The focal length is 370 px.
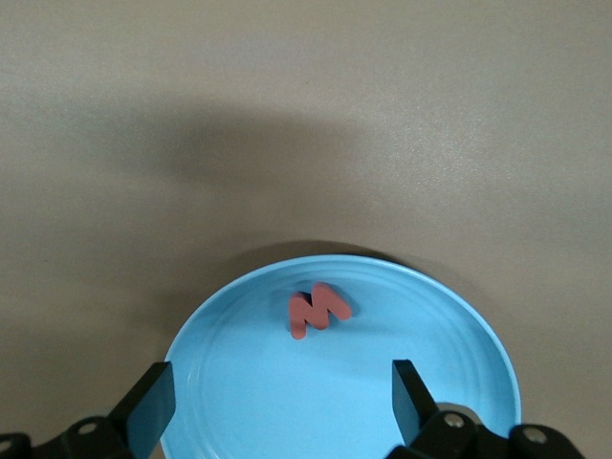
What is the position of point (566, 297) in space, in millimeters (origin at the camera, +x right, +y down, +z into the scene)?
(145, 38, 206)

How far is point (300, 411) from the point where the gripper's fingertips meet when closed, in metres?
0.079

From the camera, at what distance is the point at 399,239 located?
0.665 feet

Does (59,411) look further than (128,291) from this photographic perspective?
Yes

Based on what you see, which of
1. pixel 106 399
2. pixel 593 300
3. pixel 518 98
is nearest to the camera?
pixel 518 98

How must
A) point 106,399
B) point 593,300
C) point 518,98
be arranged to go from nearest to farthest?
1. point 518,98
2. point 593,300
3. point 106,399

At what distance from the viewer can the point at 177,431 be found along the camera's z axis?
21.3cm

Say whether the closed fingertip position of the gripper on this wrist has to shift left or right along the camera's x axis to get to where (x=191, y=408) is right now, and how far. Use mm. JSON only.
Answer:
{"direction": "left", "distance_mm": 57}

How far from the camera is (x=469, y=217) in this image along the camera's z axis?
7.81 inches

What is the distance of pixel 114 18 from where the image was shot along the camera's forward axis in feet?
0.603

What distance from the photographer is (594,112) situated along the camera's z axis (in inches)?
7.25

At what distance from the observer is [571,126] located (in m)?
0.186

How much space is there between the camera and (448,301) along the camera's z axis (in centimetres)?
18.9

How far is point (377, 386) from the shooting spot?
21.9 cm

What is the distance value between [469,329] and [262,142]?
14.8 cm

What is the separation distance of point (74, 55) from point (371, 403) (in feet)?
0.828

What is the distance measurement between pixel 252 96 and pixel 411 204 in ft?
0.330

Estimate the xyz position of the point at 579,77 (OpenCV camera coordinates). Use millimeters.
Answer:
(134, -76, 181)

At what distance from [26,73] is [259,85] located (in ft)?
0.402

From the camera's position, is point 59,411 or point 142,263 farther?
point 59,411

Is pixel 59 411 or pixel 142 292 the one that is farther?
pixel 59 411

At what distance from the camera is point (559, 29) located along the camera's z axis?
0.176 m

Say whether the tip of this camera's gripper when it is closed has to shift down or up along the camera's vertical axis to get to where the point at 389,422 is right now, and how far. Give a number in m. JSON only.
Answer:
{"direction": "down", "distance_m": 0.057}

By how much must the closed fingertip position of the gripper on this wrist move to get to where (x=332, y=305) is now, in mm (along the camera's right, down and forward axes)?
(24, -19, 39)

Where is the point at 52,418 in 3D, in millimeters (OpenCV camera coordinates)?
(-166, 121, 238)

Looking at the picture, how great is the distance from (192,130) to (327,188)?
7.8 centimetres

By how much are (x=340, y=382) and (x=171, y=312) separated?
0.357 feet
